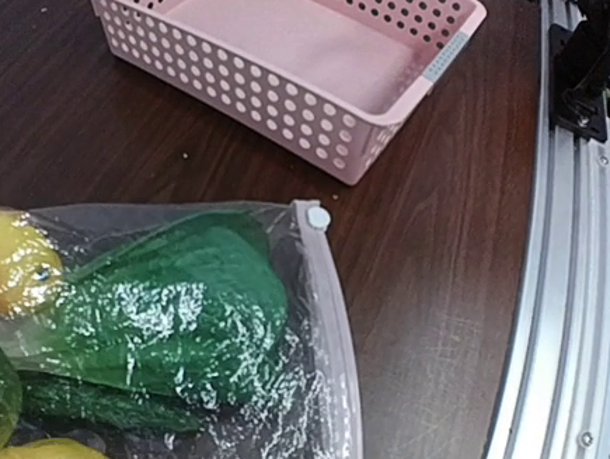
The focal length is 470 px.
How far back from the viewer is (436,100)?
0.417 m

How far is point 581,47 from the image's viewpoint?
421mm

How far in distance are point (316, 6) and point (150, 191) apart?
0.908 feet

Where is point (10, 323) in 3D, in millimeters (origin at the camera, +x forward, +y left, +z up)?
(202, 148, -45)

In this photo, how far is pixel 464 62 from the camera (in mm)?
455

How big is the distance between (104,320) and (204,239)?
67mm

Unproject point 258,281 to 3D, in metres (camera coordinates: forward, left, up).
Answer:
(0.241, 0.024, -0.027)

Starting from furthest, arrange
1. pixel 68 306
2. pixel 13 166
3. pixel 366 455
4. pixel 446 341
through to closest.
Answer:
pixel 13 166 > pixel 446 341 > pixel 366 455 > pixel 68 306

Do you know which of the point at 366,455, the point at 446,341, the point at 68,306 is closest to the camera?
the point at 68,306

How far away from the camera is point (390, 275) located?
32.1 cm

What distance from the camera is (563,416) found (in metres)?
0.279

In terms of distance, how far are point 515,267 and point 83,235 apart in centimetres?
31.6

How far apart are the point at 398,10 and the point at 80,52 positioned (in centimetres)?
31.2

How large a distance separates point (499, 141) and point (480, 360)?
0.208 meters

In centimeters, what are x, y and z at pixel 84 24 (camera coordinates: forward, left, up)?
(42.8, 22.9, 21.7)

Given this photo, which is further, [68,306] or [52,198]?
[52,198]

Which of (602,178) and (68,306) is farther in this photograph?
(602,178)

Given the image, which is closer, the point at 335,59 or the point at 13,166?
the point at 13,166

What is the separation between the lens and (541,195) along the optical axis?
1.232 feet

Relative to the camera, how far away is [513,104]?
431 millimetres

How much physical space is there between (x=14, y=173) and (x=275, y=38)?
26.7 centimetres

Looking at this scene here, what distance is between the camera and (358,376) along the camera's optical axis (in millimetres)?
283

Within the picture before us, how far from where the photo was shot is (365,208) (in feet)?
1.138
